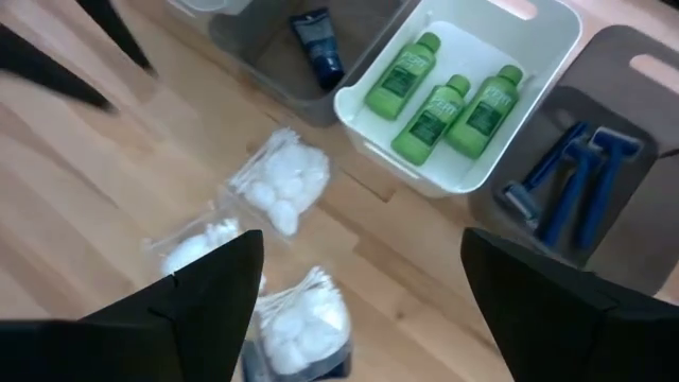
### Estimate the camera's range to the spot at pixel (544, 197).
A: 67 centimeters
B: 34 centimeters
B

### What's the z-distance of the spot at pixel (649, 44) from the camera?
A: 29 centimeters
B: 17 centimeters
A

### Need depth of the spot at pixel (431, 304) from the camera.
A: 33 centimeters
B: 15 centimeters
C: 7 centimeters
A

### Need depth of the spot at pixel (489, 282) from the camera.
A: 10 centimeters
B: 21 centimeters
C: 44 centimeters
A

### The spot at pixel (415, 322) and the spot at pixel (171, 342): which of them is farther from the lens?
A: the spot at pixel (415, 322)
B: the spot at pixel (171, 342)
A

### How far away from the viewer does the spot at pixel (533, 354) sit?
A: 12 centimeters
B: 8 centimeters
B

